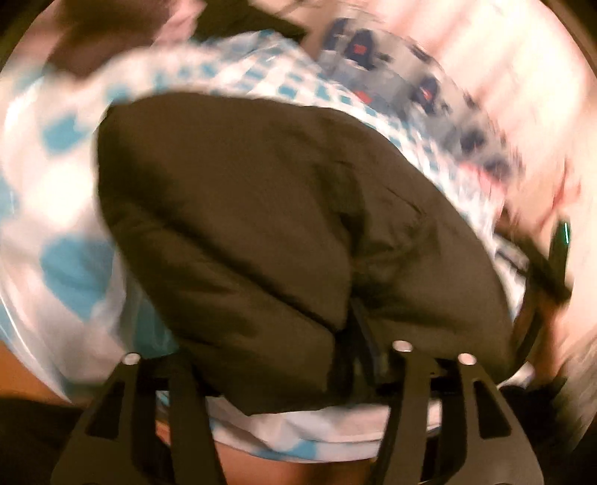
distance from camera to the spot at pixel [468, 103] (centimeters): 84.5
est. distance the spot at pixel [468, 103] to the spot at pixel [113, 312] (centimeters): 156.0
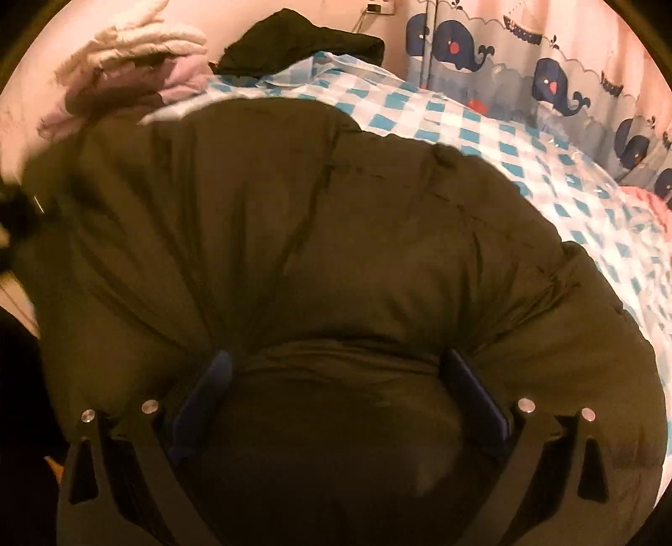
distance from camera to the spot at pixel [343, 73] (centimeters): 63.1
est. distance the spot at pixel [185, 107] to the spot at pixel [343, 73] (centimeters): 50.2
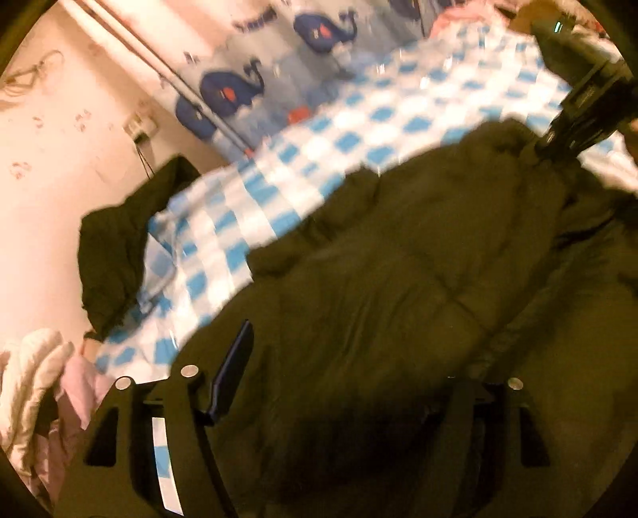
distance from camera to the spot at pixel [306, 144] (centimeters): 58.7
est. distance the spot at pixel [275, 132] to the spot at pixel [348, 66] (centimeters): 38.6
